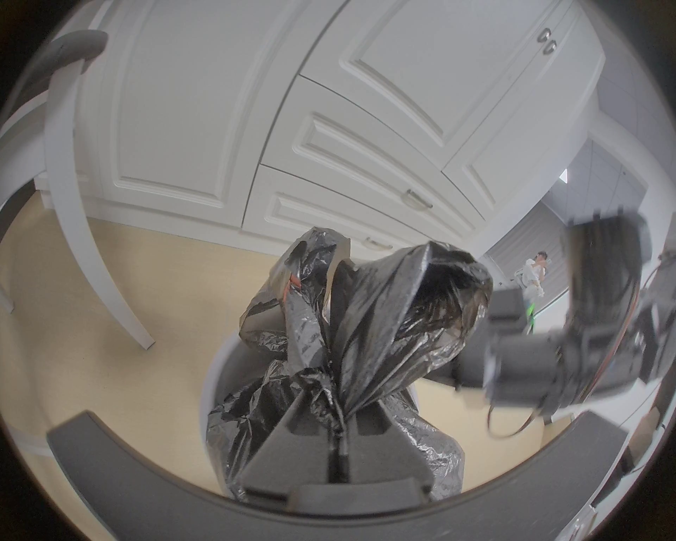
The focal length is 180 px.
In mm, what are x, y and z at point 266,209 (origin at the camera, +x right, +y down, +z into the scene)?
(-169, -148, 406)

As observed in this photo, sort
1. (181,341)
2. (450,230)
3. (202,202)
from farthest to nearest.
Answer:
(450,230), (202,202), (181,341)

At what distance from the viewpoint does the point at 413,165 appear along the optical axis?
37.9cm

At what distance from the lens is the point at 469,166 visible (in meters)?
0.396

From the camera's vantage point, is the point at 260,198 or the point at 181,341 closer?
the point at 181,341

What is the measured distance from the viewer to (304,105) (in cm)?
25.0

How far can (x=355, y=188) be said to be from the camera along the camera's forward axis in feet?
1.345

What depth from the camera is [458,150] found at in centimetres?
35.9

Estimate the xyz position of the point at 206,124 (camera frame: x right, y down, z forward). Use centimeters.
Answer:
(-23.9, -26.6, 22.9)

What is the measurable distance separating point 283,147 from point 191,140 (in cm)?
18.4

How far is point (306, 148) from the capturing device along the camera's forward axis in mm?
317

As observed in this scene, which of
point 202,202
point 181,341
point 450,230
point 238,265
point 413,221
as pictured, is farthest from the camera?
point 450,230

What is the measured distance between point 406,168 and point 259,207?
1.189ft

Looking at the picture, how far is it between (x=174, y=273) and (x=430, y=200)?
697 mm

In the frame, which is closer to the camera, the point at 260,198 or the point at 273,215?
the point at 260,198

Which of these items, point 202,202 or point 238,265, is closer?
point 202,202

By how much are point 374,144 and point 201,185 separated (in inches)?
14.91

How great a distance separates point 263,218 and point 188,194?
0.621ft

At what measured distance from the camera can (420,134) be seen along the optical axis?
1.055 feet

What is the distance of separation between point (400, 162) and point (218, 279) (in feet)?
1.700

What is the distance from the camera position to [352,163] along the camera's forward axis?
0.359m

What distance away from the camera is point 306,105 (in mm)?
251

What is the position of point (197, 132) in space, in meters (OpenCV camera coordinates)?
(-0.261, -0.257, 0.234)
